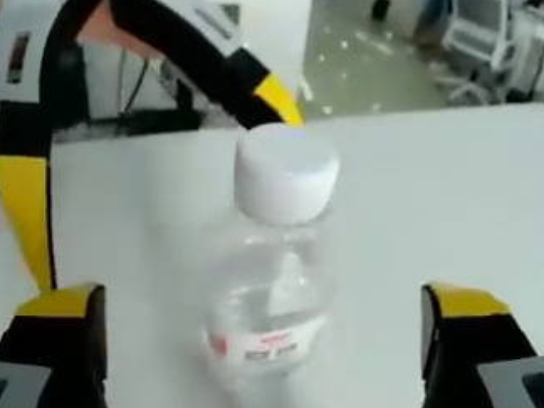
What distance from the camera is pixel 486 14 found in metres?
1.807

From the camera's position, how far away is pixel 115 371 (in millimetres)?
204

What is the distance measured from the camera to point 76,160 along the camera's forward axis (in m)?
0.358

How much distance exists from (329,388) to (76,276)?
0.206m

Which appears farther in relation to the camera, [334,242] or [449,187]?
[449,187]

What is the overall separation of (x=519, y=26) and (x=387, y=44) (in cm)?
140.4

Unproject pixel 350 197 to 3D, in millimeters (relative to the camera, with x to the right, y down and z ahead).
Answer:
(81, -6, 366)

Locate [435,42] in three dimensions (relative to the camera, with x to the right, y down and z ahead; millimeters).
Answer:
(1341, -1233, 2431)

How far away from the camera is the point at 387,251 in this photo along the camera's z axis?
315 millimetres

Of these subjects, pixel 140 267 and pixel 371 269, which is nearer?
pixel 140 267

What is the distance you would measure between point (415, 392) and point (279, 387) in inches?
3.76

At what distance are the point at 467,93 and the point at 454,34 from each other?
515mm

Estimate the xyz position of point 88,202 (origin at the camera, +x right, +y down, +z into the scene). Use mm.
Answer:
(-177, 5, 314)

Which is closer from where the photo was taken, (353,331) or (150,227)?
(353,331)

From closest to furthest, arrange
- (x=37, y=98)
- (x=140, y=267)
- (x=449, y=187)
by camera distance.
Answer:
(x=37, y=98) → (x=140, y=267) → (x=449, y=187)

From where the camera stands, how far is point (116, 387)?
0.646 feet

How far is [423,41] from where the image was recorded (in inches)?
100.79

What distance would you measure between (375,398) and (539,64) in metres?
3.513

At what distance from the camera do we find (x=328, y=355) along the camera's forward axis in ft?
0.776

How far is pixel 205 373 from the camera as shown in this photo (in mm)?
217

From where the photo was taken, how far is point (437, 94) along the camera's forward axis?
8.294ft

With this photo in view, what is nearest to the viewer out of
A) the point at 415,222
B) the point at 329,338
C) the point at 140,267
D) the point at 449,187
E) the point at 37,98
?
the point at 37,98

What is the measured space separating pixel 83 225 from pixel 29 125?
8.12 inches
